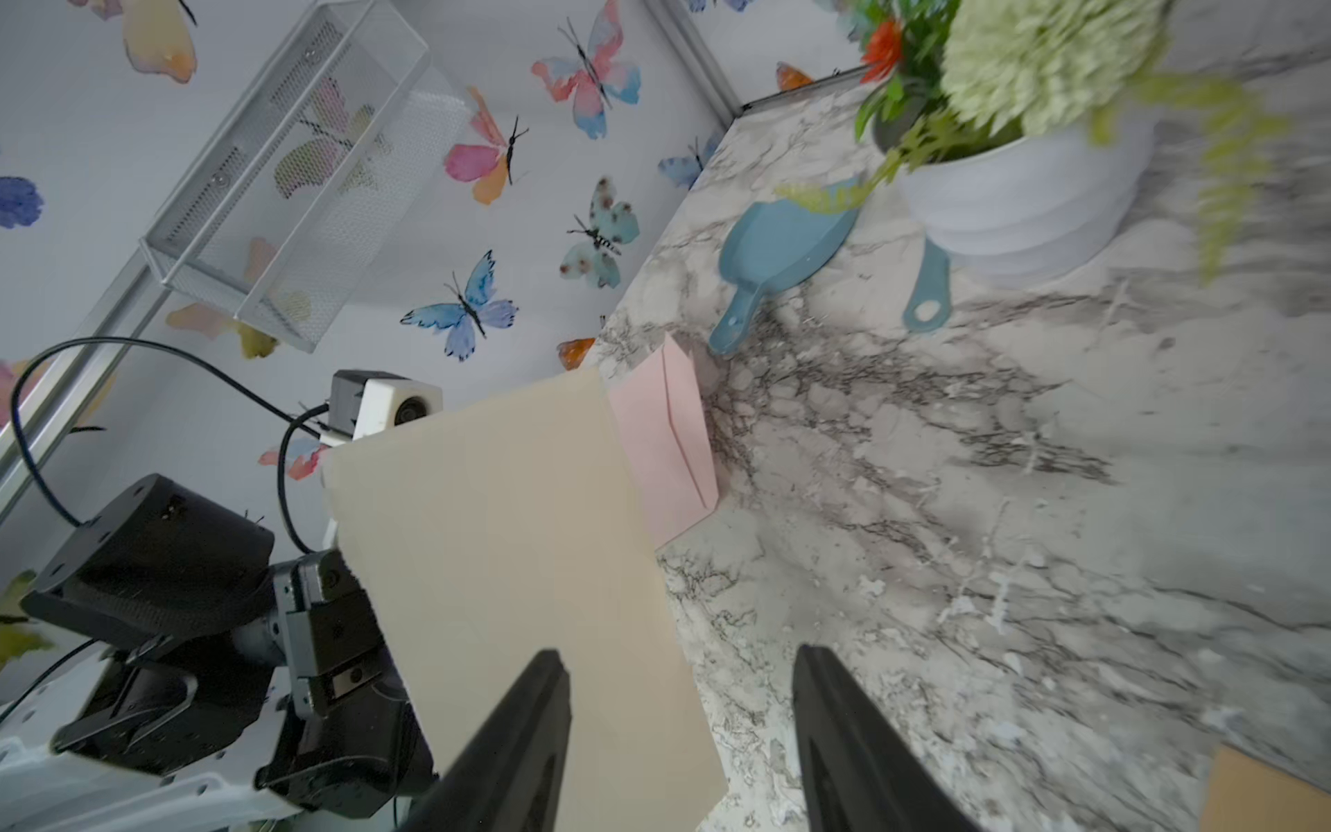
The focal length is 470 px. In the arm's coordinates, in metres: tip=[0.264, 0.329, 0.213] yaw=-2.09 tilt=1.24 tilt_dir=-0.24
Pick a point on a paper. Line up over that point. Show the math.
Paper: pixel (658, 403)
Going straight down, the gripper lands at: (941, 763)
Offset right in the image ≈ -0.176 m
Offset up in the image ≈ 0.294 m
Image right, in the arm's axes = (cos(yaw), sin(yaw)) = (cos(-2.09), sin(-2.09)) = (-0.496, -0.868)
Image up, in the arm's axes = (-sin(yaw), cos(yaw)) = (0.868, -0.496)
Move = offset right * image right + offset up * image up = -0.176 * (-0.496, -0.868) + 0.294 * (0.868, -0.496) = (0.342, 0.007) m
Goal = tip + move = (0.264, 0.329) + (0.342, 0.007) = (0.606, 0.336) m
Distance to move = sqrt(0.342^2 + 0.007^2) = 0.342 m
Lined up to begin with (within 0.02 m)? 0.342 >= 0.02, so no
